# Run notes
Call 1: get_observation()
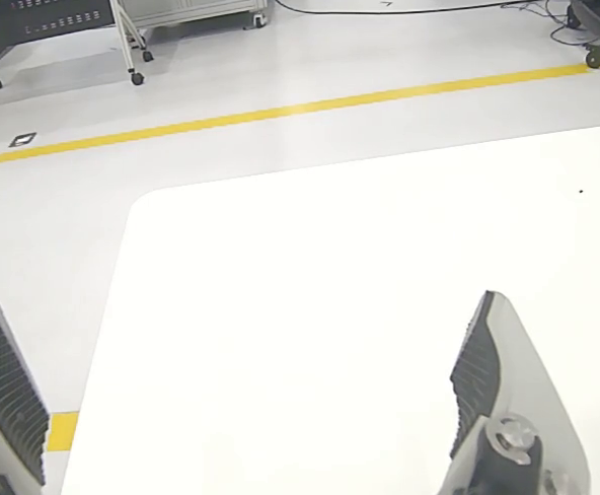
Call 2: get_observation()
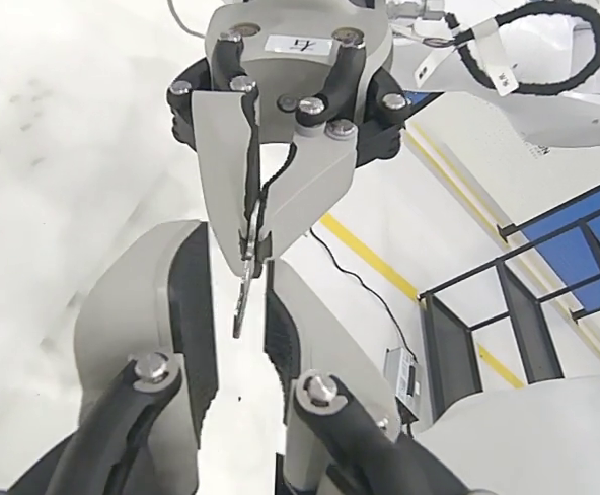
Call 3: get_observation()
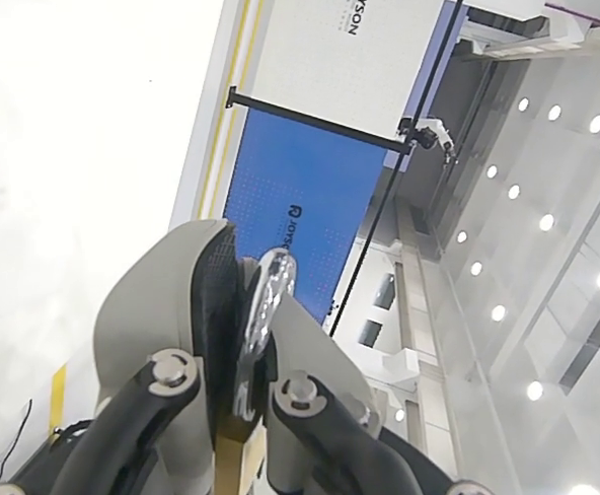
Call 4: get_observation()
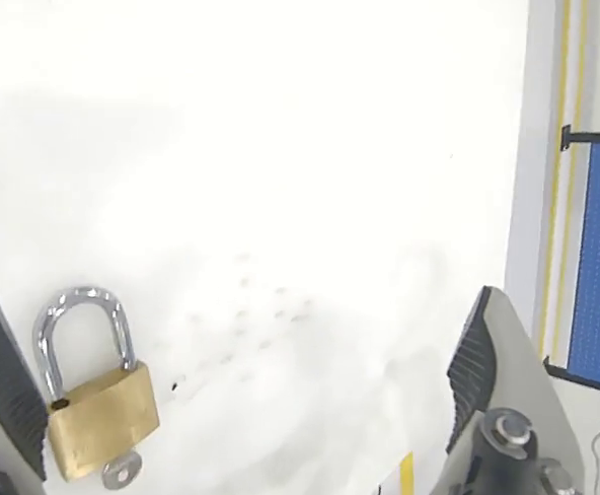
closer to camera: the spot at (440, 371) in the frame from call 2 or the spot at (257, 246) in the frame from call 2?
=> spot at (257, 246) in the frame from call 2
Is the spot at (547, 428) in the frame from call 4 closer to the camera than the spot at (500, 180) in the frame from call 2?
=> yes
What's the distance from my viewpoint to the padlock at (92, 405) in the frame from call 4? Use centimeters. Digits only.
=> 17.7
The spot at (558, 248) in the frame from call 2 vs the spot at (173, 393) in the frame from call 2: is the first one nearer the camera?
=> no
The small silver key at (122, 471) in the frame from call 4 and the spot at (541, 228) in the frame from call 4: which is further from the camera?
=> spot at (541, 228) in the frame from call 4
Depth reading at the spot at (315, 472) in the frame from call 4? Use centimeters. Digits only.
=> 34.5
